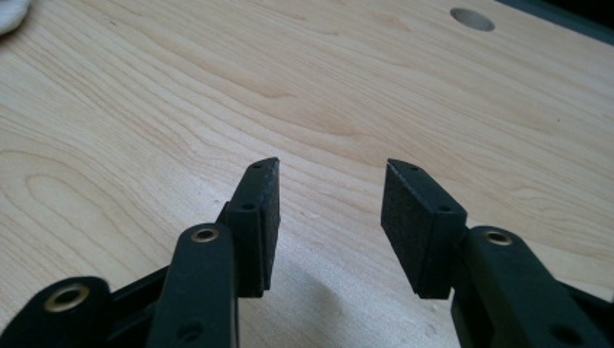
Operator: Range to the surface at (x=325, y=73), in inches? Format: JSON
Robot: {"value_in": 8.8}
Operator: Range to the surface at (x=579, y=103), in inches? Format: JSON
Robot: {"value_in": 10.2}
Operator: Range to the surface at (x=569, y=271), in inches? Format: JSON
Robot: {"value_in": 6.0}
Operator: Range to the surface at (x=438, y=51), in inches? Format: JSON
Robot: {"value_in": 10.8}
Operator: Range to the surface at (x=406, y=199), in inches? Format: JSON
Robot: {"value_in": 3.4}
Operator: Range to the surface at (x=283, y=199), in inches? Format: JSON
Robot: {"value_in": 6.0}
